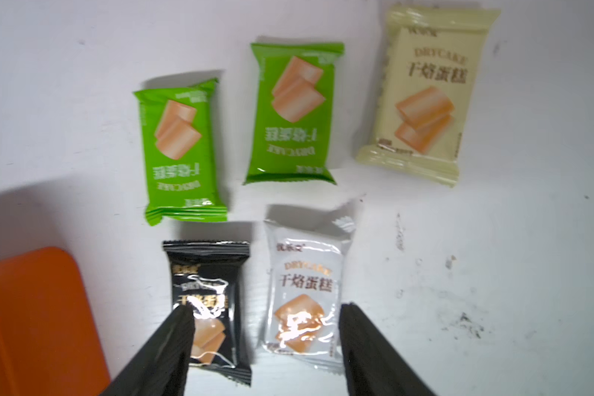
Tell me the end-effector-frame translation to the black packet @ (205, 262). Left: 0.037 meters, down: 0.025 meters, forward: 0.052 meters
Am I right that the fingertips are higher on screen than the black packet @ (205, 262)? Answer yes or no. No
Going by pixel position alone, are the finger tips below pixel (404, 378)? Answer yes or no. No
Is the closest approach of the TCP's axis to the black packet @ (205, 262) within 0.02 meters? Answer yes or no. No
